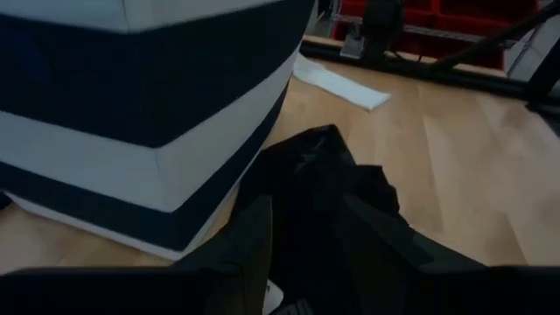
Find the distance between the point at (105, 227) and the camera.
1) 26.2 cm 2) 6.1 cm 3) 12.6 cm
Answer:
1
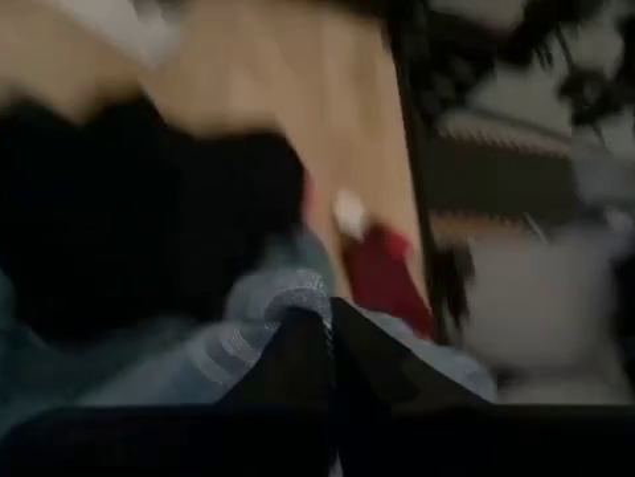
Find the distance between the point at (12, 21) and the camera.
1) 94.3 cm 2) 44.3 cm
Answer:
2
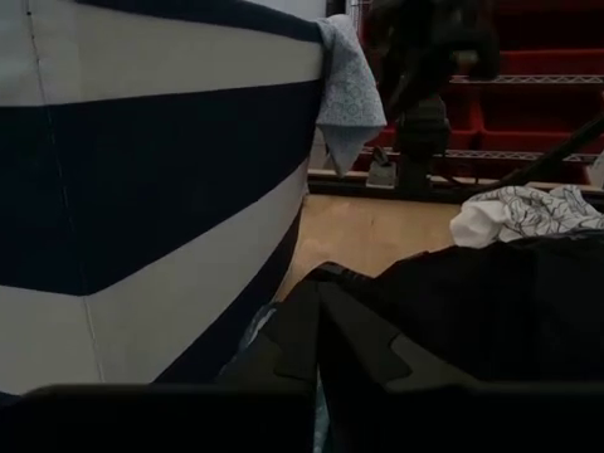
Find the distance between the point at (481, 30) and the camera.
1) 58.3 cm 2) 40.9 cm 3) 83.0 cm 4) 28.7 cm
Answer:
2
